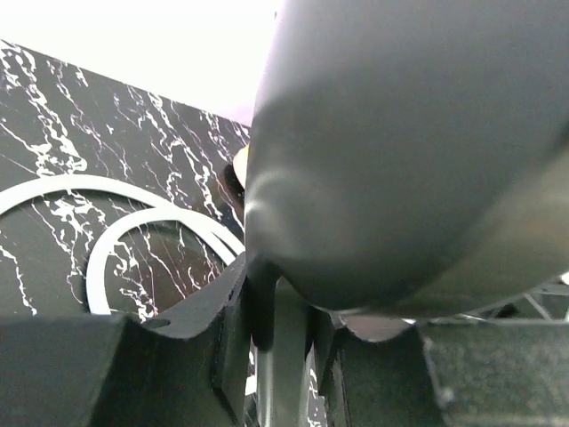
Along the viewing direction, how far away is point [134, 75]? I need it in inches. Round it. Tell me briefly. Around 23 inches.
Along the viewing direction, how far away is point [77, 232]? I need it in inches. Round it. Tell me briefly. Around 13 inches.
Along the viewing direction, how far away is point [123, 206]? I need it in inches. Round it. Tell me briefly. Around 16 inches.
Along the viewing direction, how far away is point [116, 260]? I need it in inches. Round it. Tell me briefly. Around 14 inches.
